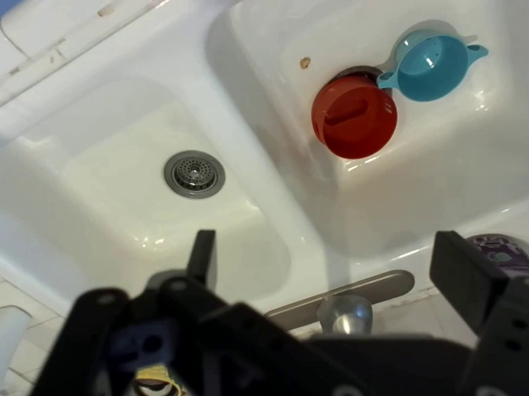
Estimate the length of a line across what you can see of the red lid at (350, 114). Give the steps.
Actual span ≈ 13.7 cm
Edge pixels: (321, 88), (384, 145)
Apparent span = √((384 - 321)² + (145 - 88)²) = 85 px
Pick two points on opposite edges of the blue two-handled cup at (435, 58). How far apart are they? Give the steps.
Actual span ≈ 9.7 cm
Edge pixels: (418, 101), (445, 34)
Apparent span = √((445 - 418)² + (101 - 34)²) = 72 px
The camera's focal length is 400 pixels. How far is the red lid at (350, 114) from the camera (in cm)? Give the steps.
Depth = focal length · actual span / apparent span = 400 · 13.7 / 85 = 64.5 cm
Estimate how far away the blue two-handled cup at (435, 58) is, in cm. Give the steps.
Depth = focal length · actual span / apparent span = 400 · 9.7 / 72 = 53.9 cm
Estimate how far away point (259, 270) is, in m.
0.710
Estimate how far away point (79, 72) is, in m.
0.404
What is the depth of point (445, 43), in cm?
56.7
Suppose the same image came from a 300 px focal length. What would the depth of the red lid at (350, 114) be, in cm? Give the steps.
Depth = focal length · actual span / apparent span = 300 · 13.7 / 85 = 48.4 cm
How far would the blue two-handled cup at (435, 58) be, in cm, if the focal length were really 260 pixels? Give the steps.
Depth = focal length · actual span / apparent span = 260 · 9.7 / 72 = 35.0 cm
